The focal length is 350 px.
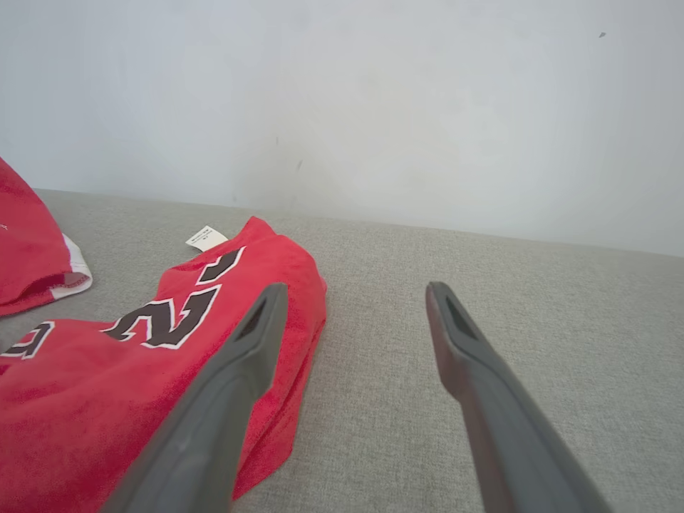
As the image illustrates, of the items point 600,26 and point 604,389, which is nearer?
point 604,389

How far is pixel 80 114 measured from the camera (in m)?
0.56

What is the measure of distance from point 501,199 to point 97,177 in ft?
2.18

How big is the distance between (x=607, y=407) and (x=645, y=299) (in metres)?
0.14

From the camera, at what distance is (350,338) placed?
8.74 inches

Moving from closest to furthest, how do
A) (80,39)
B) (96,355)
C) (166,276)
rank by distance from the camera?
1. (96,355)
2. (166,276)
3. (80,39)

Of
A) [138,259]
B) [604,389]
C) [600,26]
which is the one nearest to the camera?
[604,389]

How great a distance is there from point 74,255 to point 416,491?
284mm

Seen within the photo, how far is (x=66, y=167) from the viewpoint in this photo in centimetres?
62.6

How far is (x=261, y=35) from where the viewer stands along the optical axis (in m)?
0.45

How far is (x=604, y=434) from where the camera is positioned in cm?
17.0

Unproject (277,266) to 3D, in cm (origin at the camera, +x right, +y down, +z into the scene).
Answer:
(-3.3, 0.5, 18.4)

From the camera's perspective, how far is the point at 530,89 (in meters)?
0.41

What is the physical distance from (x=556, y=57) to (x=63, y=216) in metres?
0.57

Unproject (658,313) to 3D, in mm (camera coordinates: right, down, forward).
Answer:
(248, 45, 253)

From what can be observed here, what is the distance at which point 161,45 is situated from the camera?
48.0 centimetres

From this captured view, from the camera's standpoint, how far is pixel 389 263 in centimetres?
29.9

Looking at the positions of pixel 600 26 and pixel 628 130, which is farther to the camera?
pixel 628 130

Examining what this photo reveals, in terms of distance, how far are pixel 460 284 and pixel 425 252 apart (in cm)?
5.6

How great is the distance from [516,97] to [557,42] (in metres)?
0.07

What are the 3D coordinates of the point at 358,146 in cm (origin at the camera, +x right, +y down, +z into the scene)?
(2.3, -15.6, 49.6)

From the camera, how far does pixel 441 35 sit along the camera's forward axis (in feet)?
1.32

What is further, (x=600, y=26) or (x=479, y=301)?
(x=600, y=26)
